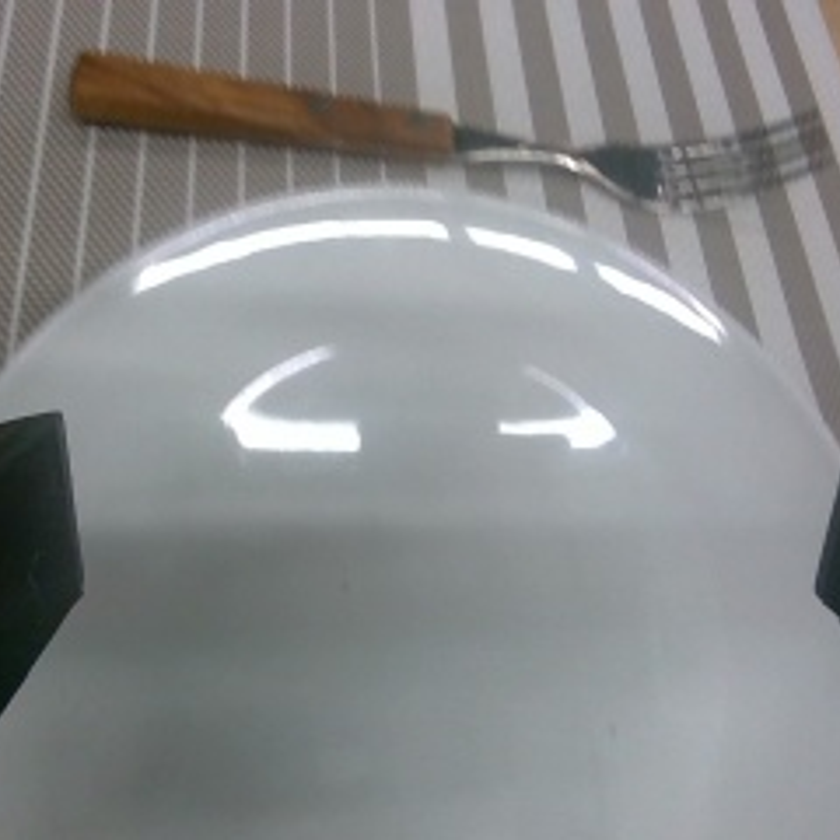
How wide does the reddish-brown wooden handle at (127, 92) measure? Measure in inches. 0.6 inches
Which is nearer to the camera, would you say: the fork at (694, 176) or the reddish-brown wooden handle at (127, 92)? the reddish-brown wooden handle
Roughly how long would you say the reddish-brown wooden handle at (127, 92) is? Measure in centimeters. 9.7 centimeters
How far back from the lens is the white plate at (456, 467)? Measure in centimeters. 17.5 centimeters
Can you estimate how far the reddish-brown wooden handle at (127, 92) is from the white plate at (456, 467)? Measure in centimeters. 12.2 centimeters
